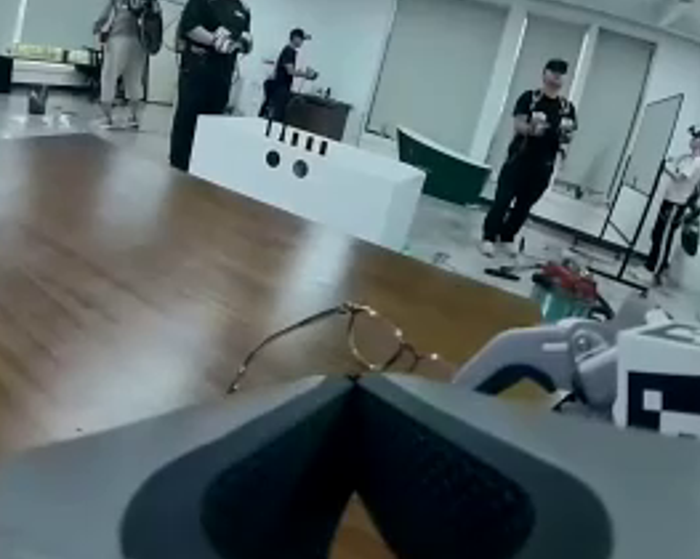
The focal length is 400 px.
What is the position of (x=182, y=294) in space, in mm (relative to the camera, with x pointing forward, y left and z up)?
(401, 170, -20)

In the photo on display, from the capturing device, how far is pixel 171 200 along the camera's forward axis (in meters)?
0.60

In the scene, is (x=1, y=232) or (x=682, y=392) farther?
(x=1, y=232)

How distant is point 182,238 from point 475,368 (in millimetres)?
395

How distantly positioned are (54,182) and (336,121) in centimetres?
451.1

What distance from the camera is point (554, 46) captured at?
3753 millimetres

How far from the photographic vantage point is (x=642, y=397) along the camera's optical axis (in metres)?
0.17

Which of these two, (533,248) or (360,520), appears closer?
(360,520)

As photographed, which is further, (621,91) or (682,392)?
(621,91)

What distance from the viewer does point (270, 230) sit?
60.8 cm

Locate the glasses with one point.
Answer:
(373, 339)

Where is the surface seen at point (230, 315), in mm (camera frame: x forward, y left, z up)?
(398, 118, -38)

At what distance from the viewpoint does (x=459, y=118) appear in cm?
430.5

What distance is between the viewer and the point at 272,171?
234.9 centimetres

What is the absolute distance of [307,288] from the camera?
48.7 cm

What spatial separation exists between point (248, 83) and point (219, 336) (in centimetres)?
531.3

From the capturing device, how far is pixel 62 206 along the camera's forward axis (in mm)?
469

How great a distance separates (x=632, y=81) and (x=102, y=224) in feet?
16.95
